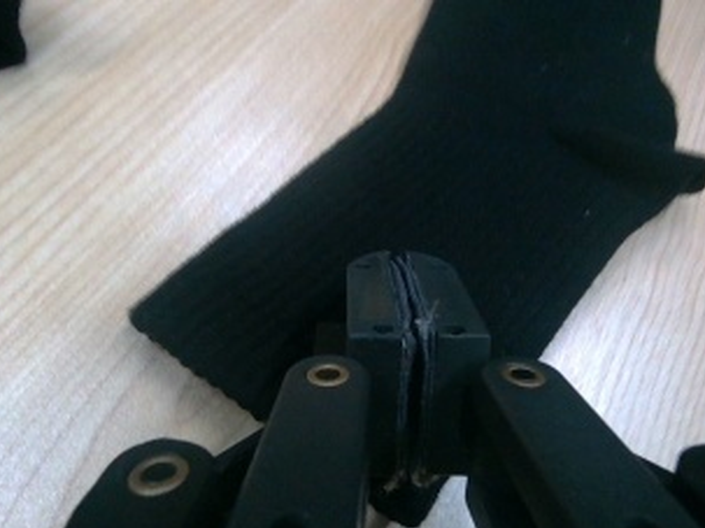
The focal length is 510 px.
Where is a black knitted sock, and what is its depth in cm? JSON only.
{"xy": [510, 163], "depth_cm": 14.1}
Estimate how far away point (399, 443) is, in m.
0.079
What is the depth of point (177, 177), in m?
0.131
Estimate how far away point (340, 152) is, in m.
0.138
